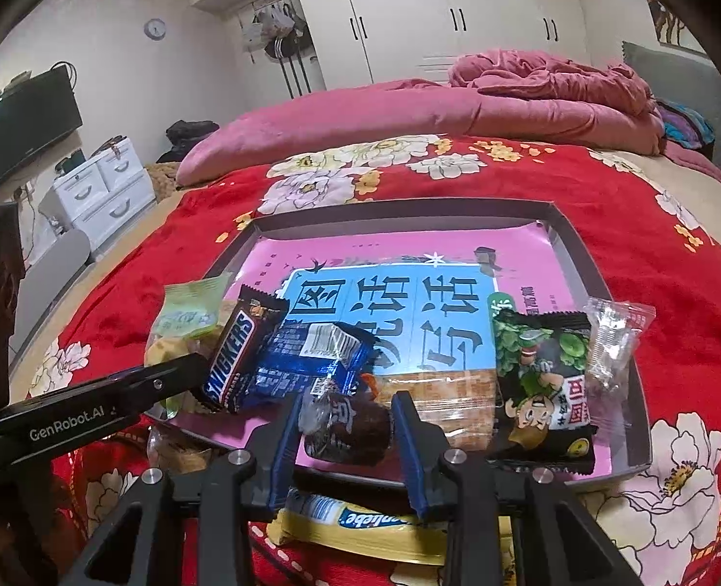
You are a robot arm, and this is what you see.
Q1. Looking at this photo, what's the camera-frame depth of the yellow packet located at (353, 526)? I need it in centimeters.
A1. about 8.7 cm

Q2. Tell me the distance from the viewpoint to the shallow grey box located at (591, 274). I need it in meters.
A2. about 0.157 m

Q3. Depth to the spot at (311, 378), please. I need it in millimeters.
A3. about 143 mm

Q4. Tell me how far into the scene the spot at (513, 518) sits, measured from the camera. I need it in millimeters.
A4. about 57 mm

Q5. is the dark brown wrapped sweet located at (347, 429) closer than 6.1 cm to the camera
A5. no

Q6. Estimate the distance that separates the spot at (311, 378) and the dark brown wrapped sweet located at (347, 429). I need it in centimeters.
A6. about 4.8 cm

